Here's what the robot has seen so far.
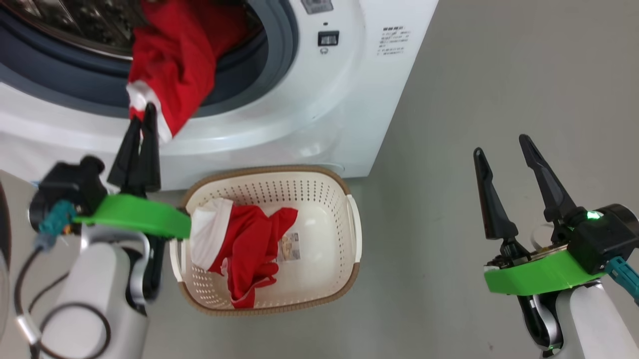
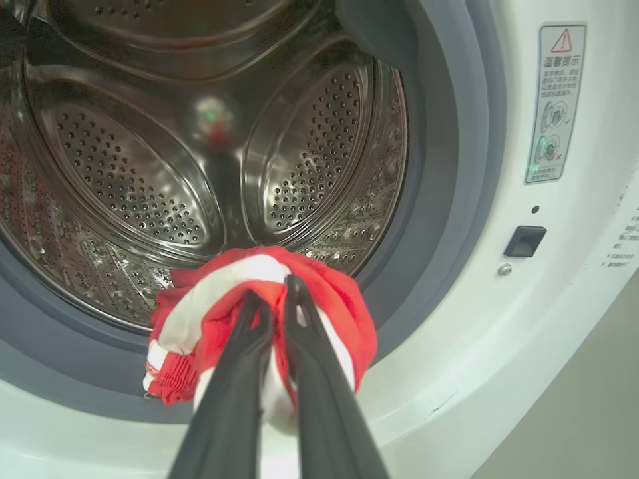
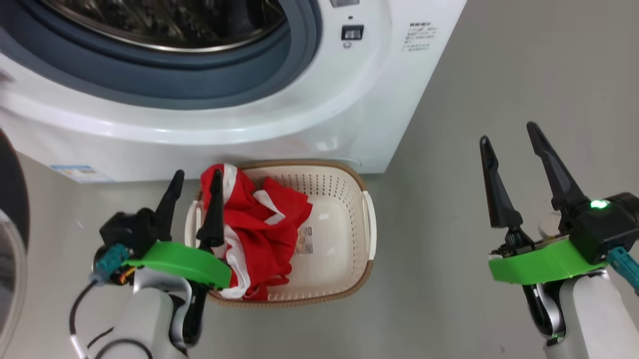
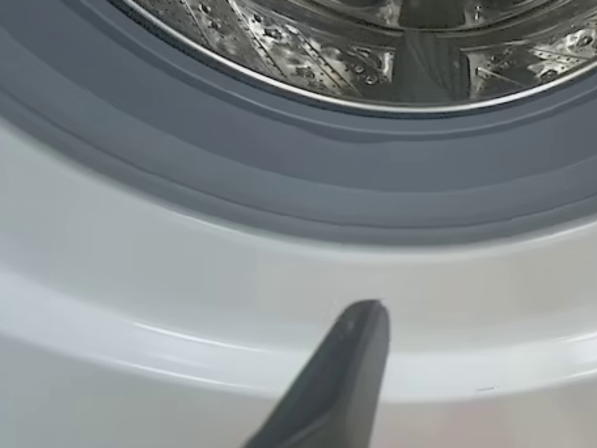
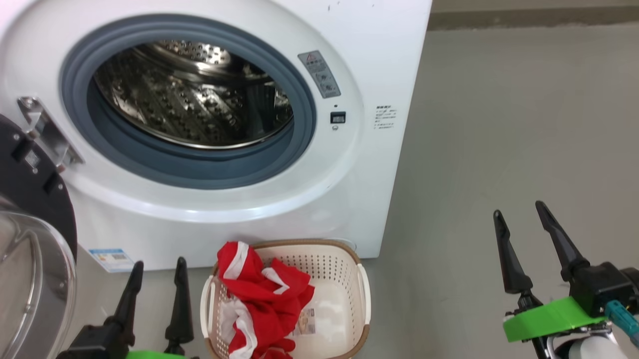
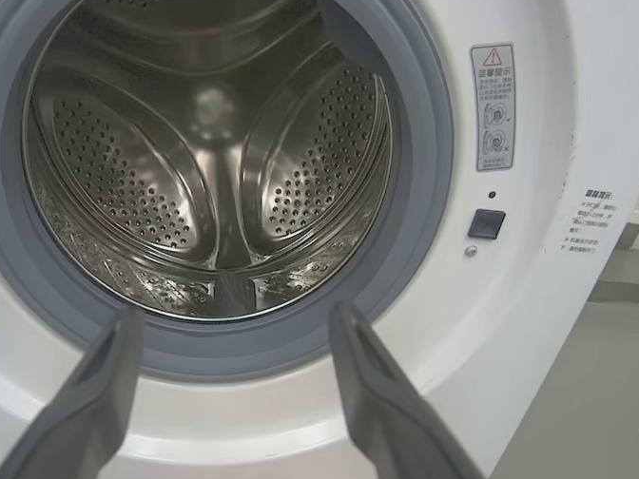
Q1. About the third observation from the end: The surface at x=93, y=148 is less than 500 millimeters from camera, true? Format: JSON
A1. {"result": true}

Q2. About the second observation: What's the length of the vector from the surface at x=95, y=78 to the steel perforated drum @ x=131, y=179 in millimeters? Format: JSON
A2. {"result_mm": 144}

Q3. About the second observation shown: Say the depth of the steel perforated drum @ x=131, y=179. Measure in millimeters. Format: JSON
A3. {"result_mm": 479}

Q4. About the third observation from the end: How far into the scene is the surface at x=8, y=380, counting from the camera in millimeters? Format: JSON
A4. {"result_mm": 310}

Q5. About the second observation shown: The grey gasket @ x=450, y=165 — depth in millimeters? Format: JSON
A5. {"result_mm": 191}

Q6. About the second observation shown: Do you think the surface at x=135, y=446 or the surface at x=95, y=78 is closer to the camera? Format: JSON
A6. {"result": "surface at x=135, y=446"}

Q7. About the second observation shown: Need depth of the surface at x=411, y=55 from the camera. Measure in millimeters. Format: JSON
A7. {"result_mm": 176}

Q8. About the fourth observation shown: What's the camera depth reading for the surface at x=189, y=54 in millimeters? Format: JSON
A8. {"result_mm": 305}

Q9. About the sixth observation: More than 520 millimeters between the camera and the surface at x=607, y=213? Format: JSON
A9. {"result": false}

